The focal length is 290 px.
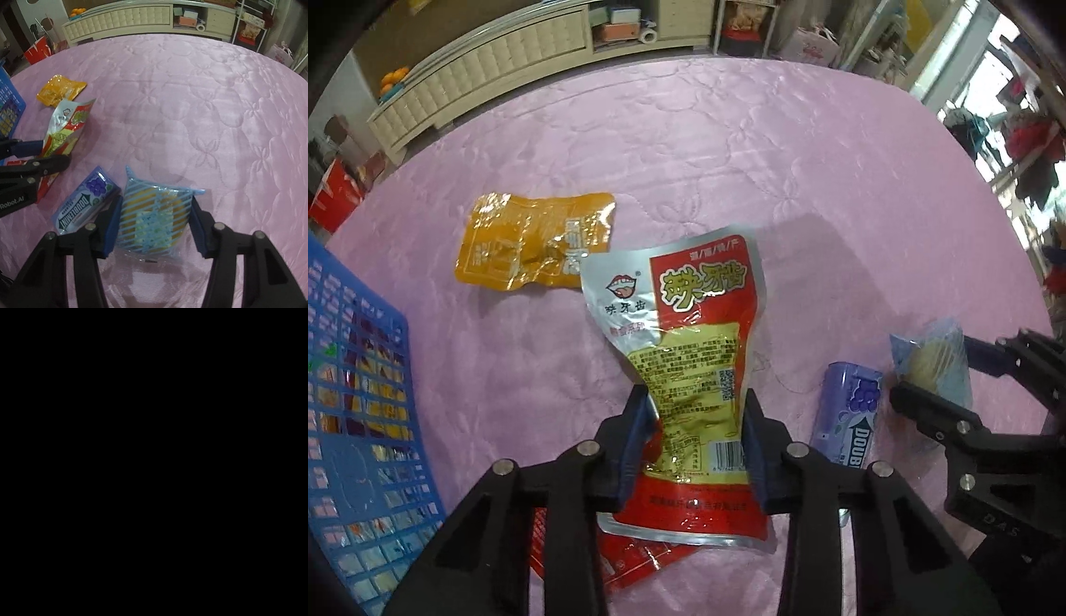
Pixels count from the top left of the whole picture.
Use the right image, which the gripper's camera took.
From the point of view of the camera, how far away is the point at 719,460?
0.104 m

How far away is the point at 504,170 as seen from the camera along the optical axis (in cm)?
15.5

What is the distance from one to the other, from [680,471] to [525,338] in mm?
95

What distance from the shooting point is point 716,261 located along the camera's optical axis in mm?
123

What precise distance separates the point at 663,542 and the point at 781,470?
0.069 meters

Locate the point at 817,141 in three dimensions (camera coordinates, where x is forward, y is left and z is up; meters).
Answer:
(0.188, -0.103, 0.144)

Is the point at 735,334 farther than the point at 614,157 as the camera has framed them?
No

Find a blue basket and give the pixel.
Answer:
(356, 403)

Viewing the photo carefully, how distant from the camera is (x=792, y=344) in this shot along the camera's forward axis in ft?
0.441

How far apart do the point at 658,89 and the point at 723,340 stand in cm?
22.6

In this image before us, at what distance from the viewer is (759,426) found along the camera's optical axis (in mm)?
90

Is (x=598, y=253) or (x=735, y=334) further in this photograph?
(x=598, y=253)

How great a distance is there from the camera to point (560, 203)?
0.143 meters

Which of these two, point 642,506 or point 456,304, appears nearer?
point 642,506

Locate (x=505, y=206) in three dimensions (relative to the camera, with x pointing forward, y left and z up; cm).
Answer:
(13.3, 10.8, 6.4)

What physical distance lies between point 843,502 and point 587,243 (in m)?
0.155

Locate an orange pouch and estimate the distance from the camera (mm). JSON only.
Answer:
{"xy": [530, 242], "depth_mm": 134}

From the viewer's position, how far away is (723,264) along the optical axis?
0.123m

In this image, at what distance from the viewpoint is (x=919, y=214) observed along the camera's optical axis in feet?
0.582
